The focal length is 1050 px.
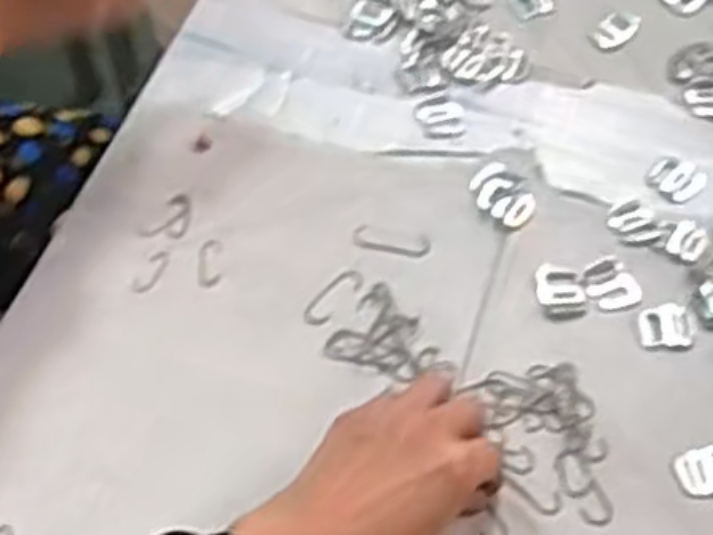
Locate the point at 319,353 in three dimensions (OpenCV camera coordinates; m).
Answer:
(-0.018, 0.048, 0.592)

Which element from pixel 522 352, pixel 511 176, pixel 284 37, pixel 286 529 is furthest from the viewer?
pixel 284 37

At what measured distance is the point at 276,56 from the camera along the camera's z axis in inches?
28.97

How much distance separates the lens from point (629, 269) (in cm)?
61.2

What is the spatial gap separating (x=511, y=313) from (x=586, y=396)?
0.217 ft

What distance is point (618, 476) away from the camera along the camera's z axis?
534mm

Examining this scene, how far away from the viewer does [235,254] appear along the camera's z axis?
63.7cm

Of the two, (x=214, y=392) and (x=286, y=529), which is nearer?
(x=286, y=529)

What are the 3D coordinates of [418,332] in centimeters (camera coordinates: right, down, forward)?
(3.6, 3.7, 59.4)

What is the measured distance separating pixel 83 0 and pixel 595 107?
324 millimetres

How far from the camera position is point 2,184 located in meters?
0.823

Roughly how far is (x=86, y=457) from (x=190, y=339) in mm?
83

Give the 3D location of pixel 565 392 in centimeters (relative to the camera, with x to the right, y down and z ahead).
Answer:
(11.5, 6.8, 56.4)

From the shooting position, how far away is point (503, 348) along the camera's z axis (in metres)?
0.583

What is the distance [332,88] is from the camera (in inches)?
28.20

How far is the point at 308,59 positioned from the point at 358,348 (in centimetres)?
23.7

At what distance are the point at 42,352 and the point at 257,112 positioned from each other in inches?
8.22

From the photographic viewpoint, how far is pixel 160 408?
576mm

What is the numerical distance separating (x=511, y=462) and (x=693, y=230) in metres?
0.195

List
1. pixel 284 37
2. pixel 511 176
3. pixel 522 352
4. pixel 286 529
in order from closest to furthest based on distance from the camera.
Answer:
pixel 286 529
pixel 522 352
pixel 511 176
pixel 284 37

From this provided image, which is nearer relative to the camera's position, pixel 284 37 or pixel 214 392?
pixel 214 392

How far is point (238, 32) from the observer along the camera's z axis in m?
0.751
